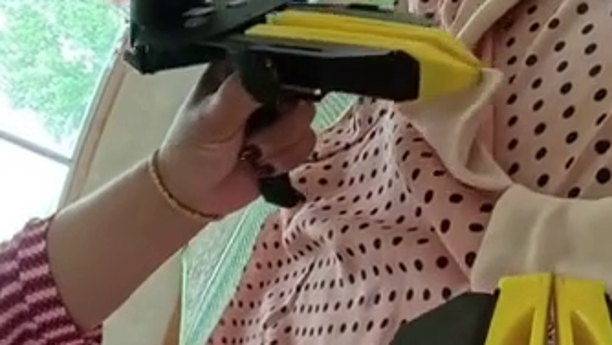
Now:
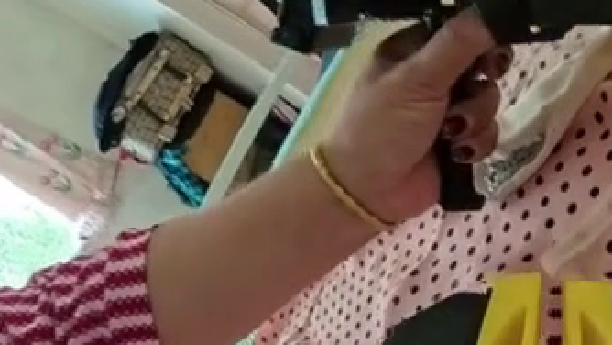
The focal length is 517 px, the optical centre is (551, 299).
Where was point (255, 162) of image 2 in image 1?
out of view
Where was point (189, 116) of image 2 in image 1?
out of view
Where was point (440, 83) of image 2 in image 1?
moved
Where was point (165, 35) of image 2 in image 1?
out of view
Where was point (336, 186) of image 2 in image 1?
moved
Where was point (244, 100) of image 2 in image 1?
out of view
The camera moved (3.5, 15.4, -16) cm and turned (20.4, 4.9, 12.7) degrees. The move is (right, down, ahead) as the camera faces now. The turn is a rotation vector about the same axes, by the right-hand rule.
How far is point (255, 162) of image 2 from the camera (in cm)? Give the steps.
Same point in image 1: out of view, so can't triangulate
Estimated depth ≈ 208.9 cm
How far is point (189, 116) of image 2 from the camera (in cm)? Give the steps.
Same point in image 1: out of view, so can't triangulate
Estimated depth ≈ 191.5 cm
